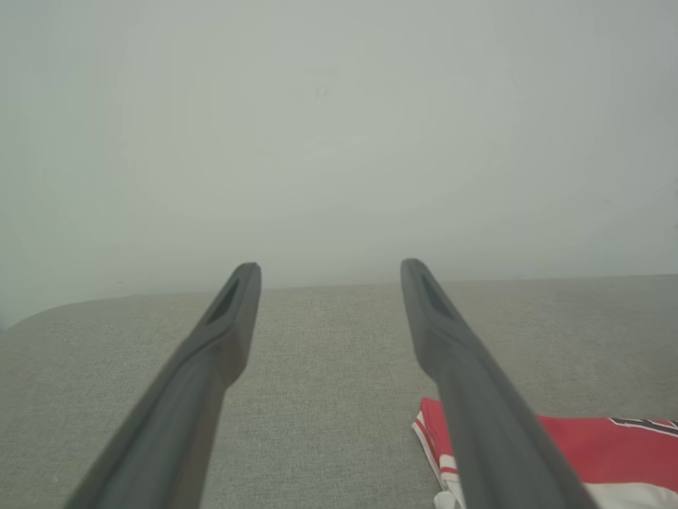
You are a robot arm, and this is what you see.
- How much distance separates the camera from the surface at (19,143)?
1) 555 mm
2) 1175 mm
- 1
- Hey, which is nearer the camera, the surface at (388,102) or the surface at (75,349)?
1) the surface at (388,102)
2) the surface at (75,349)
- 2
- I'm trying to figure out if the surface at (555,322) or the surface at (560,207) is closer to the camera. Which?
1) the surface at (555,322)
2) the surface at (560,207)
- 1
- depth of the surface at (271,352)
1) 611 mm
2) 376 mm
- 2
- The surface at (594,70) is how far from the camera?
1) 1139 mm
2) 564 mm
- 2
